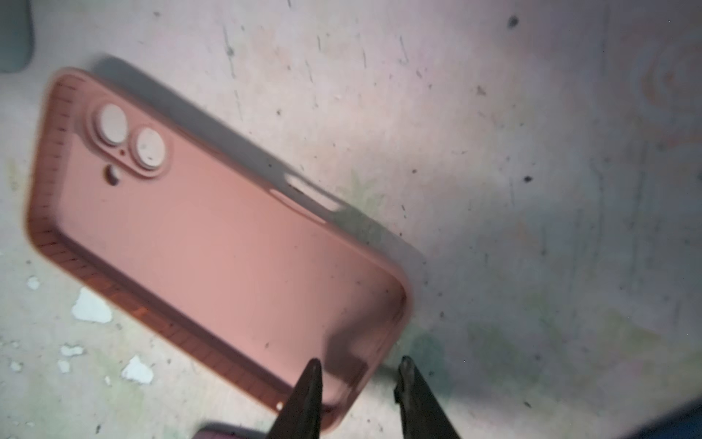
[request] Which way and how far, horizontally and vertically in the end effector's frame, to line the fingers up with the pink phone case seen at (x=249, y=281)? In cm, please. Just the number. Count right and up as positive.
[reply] (-4.3, 2.3)
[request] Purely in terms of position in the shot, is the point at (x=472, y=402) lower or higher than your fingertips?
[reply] lower
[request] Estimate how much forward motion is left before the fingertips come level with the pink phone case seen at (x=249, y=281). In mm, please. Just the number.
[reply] 21
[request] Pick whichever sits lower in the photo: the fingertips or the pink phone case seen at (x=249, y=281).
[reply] the fingertips
